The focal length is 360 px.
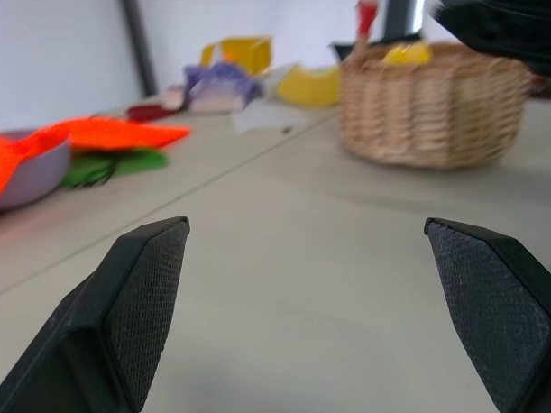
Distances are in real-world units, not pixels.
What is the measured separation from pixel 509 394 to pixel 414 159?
317 mm

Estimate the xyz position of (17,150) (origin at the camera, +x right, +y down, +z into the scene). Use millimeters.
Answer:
(-245, -54, 334)

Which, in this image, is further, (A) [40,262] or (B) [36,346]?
(A) [40,262]

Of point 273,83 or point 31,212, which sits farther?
point 273,83

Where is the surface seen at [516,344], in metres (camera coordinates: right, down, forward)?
(0.043, 0.025, 0.063)

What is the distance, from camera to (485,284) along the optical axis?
0.242ft

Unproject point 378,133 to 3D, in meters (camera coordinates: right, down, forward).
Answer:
(0.105, -0.074, 0.362)

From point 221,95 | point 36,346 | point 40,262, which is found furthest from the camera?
point 221,95

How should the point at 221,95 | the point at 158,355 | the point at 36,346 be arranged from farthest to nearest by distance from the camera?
the point at 221,95 → the point at 158,355 → the point at 36,346

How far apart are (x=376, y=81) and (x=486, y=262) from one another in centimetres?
30.1

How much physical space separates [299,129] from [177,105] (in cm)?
23.1

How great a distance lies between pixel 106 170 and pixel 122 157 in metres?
0.032

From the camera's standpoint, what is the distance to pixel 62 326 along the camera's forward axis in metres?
0.057

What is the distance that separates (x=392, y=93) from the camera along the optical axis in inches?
13.21

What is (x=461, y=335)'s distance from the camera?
0.083m

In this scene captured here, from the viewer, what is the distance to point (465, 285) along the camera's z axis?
81 mm

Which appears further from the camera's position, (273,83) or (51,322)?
(273,83)

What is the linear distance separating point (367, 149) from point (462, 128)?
0.092 metres

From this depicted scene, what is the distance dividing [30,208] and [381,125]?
1.199ft

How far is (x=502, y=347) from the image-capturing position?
0.067 m

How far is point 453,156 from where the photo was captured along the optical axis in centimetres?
34.0

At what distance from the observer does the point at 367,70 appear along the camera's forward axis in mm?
351

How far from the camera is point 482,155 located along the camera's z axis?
13.57 inches
